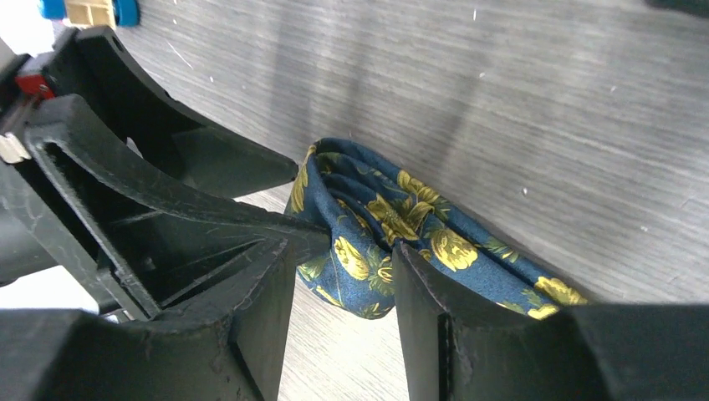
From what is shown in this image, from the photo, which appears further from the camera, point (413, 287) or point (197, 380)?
point (413, 287)

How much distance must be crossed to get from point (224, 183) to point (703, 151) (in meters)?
0.213

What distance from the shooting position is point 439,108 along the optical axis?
171 mm

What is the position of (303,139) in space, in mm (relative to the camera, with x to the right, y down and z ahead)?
(-29, -41, 227)

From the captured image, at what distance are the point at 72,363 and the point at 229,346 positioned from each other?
0.035 meters

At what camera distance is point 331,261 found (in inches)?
7.03

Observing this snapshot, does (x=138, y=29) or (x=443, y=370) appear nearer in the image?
(x=443, y=370)

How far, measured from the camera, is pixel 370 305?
176mm

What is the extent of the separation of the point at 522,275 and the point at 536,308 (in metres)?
0.015

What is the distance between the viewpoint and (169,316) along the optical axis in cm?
7.2

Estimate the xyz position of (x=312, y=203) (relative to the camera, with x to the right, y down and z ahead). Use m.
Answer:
(-0.018, -0.001, 0.176)

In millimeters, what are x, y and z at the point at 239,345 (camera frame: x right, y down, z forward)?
(-22, 28, 72)

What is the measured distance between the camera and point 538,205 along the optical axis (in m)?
0.157

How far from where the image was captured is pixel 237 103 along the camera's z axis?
255 millimetres

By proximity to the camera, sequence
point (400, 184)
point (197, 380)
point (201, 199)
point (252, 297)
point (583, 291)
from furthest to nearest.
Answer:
point (400, 184)
point (583, 291)
point (201, 199)
point (252, 297)
point (197, 380)

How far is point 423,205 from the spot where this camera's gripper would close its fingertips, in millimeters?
53

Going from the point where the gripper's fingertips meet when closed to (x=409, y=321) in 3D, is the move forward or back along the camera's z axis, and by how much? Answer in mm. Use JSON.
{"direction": "back", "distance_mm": 44}

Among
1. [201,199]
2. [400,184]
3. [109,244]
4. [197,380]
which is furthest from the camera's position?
[400,184]

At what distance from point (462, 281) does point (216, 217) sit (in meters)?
0.115

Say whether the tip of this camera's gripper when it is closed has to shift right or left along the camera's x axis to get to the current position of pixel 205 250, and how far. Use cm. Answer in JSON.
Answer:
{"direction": "left", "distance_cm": 5.7}

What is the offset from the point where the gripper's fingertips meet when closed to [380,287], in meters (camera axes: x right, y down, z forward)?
(0.017, 0.021, 0.021)

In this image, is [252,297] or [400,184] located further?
[400,184]

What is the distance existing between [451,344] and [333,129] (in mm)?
166

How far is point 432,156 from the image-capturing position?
18.0 cm

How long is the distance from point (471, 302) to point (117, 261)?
11.0 cm

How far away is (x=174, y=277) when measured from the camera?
5.71 inches

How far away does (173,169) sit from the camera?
0.195 metres
